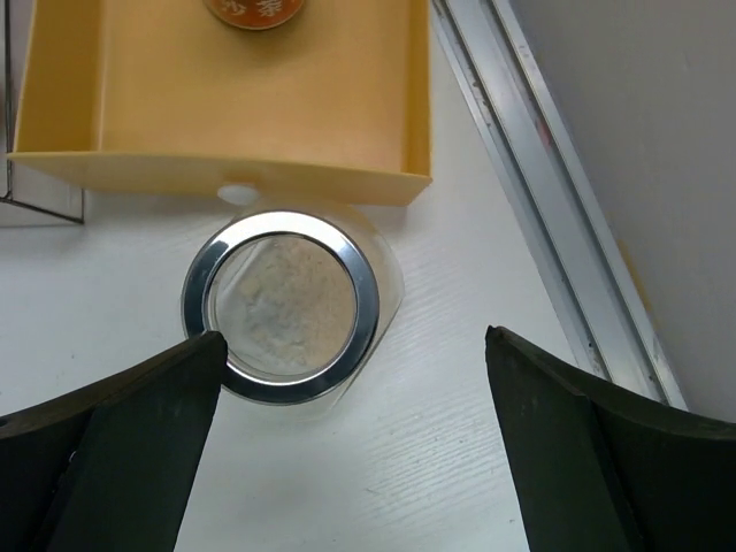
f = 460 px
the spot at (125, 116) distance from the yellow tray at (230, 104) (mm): 59
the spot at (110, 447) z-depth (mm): 85
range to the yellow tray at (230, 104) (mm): 259
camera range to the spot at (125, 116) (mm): 254
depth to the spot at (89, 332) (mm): 249
